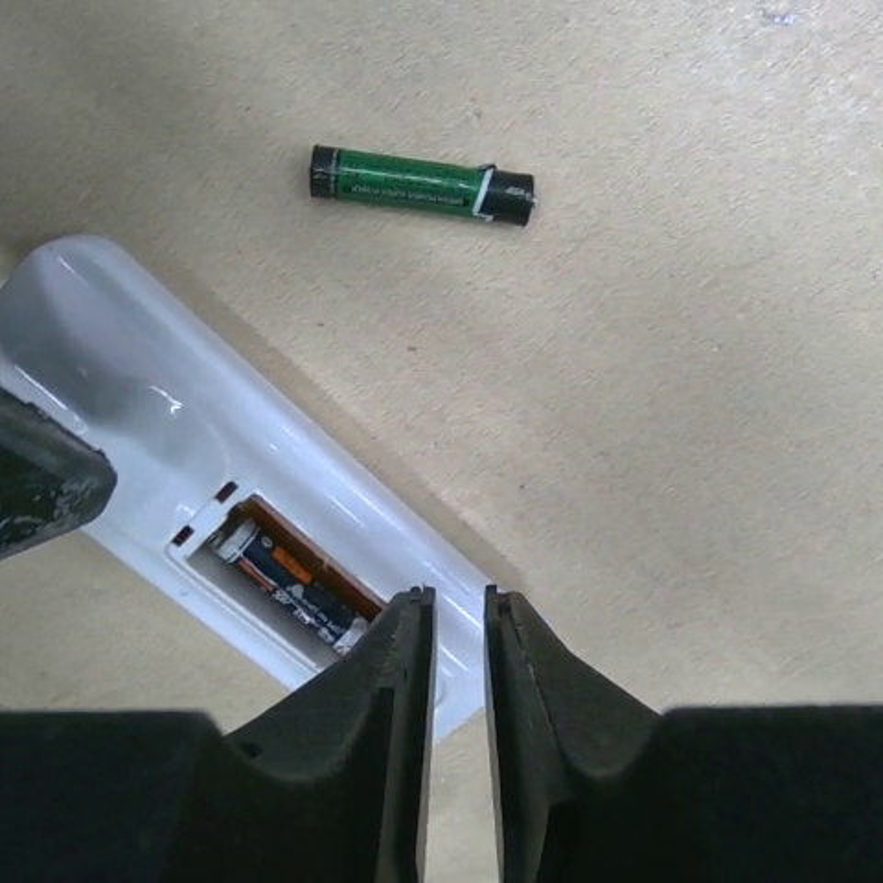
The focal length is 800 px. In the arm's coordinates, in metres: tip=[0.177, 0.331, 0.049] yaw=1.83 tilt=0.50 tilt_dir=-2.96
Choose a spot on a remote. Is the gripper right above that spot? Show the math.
Remote: pixel (137, 407)
Going straight down, the gripper lands at: (455, 515)
Gap right in the picture ~ -0.062 m
Gap up in the picture ~ 0.031 m
Picture right, in the arm's axes = (cos(yaw), sin(yaw)) = (cos(1.83), sin(1.83)) = (-0.256, 0.967)
Picture up, in the arm's axes = (-sin(yaw), cos(yaw)) = (-0.967, -0.256)
Move = gap right * picture right + gap up * picture up = -0.062 * (-0.256, 0.967) + 0.031 * (-0.967, -0.256) = (-0.014, -0.068) m
Target = tip + move = (0.177, 0.331) + (-0.014, -0.068) = (0.163, 0.263) m
Length of the move = sqrt((-0.014)**2 + (-0.068)**2) = 0.069 m
Lined up (within 0.02 m)? 0.069 >= 0.02, so no
